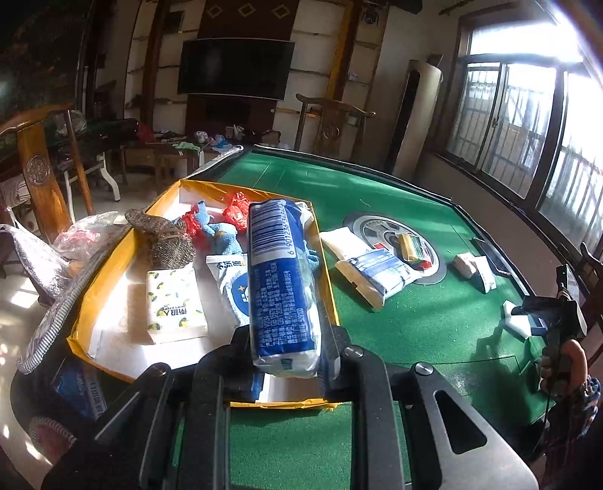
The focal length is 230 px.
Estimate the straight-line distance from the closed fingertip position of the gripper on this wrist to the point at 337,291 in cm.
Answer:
16.0

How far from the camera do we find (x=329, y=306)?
0.21 meters

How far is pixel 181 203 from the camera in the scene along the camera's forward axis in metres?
0.35

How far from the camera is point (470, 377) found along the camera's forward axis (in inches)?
7.38

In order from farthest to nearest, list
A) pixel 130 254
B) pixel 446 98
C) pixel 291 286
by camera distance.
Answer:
pixel 446 98, pixel 130 254, pixel 291 286

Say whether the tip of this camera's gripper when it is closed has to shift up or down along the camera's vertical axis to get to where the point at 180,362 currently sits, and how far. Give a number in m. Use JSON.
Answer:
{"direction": "down", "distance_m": 0.059}

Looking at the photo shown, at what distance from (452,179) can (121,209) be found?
9.029ft

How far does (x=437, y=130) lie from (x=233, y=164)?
2166 mm

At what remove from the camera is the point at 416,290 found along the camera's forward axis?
0.30 m

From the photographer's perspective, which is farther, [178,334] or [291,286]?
[178,334]

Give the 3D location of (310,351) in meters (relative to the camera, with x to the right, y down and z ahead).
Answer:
(0.007, 0.033, 0.070)

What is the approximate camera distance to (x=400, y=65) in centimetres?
154.8

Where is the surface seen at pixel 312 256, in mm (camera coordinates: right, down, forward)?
(25, 9, 259)

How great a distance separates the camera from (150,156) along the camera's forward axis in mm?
2015

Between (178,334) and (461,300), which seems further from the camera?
(461,300)

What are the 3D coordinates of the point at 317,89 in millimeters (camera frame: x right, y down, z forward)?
(286, -1624, 1960)

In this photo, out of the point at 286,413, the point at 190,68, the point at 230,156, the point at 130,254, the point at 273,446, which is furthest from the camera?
the point at 190,68

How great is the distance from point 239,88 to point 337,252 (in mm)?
2370

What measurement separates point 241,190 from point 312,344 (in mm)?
316

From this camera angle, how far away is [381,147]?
2.07 meters

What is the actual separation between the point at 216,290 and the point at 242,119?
2.47 metres

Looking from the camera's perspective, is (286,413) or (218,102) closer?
(286,413)

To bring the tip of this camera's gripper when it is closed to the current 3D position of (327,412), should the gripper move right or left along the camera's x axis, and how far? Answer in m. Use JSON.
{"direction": "right", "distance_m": 0.032}

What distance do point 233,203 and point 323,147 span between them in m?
1.04

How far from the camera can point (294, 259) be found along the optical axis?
90 millimetres

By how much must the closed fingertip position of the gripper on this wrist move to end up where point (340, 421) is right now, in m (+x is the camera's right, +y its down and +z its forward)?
(0.042, 0.109, 0.020)

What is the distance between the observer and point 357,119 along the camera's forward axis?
6.599 ft
